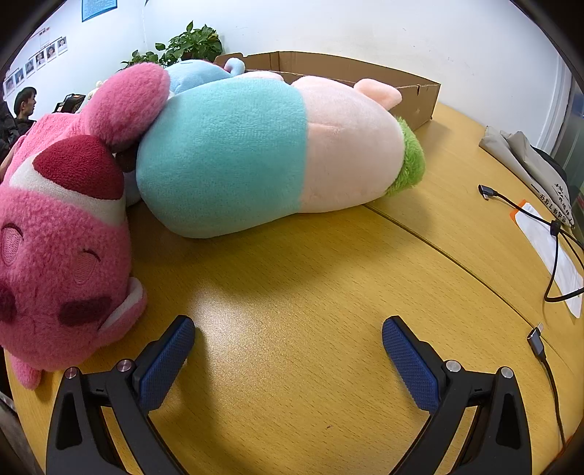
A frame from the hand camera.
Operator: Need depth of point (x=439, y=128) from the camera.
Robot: 33.1 cm.
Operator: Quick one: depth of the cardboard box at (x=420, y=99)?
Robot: 22.6 cm.
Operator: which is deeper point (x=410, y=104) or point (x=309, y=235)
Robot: Point (x=410, y=104).
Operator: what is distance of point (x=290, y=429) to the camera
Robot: 8.5 cm.
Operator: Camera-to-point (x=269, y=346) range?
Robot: 11.1 cm.
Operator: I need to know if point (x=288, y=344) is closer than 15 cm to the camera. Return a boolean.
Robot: True
